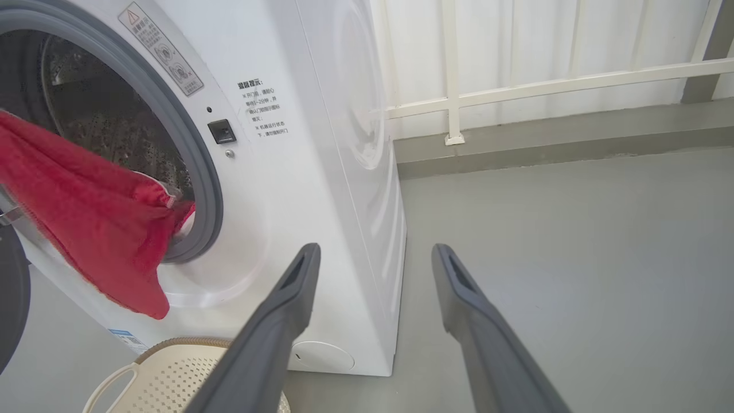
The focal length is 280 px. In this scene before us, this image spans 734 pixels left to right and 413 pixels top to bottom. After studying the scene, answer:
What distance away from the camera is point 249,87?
0.696ft

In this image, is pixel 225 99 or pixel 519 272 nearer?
pixel 225 99

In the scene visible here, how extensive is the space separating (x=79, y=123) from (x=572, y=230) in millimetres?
950

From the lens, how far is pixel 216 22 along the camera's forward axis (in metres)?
0.190

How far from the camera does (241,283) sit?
37.0 centimetres

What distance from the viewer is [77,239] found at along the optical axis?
254 millimetres

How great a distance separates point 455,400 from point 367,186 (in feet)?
1.111

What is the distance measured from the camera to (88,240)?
0.263 metres

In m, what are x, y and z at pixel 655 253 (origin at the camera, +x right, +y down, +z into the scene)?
(0.565, 0.093, 0.527)

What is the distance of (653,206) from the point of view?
0.629 metres

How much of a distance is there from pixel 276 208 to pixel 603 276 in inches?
23.67

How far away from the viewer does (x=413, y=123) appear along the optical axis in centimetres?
100.0

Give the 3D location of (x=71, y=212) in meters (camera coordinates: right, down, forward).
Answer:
(-0.280, 0.006, 0.254)

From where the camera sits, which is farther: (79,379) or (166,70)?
(79,379)

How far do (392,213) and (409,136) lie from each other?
571mm

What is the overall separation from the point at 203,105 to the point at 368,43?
0.287m

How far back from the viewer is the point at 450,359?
1.504ft

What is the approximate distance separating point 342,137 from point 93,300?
52.7cm

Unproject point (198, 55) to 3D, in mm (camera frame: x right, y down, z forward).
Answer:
(-127, -113, 207)

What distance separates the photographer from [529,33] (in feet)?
2.643

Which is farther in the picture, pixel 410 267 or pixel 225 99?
pixel 410 267

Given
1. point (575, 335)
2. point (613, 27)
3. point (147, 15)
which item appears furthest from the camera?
point (613, 27)

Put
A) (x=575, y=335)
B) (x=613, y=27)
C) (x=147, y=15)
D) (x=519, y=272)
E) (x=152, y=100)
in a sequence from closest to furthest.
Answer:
(x=147, y=15) → (x=152, y=100) → (x=575, y=335) → (x=519, y=272) → (x=613, y=27)
